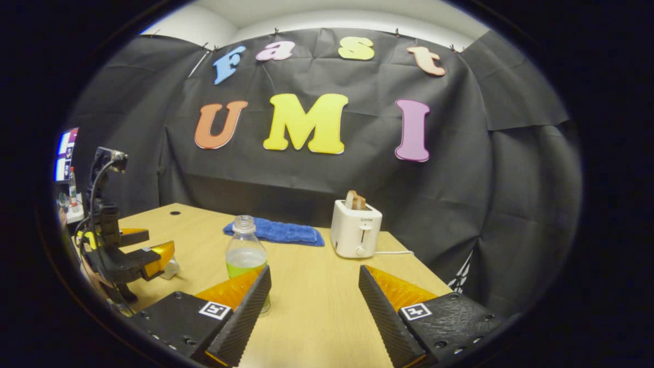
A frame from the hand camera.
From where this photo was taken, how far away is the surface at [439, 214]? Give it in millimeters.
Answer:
From where the picture was taken, the surface at [439, 214] is about 645 mm away.
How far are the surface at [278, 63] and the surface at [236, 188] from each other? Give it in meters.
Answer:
The segment joining the surface at [278, 63] and the surface at [236, 188] has a length of 0.827 m.
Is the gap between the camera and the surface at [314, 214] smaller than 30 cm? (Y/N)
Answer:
N
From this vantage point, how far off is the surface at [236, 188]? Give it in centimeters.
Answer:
Looking through the camera, the surface at [236, 188] is about 78.1 cm away.
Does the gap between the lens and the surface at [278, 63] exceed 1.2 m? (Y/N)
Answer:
N
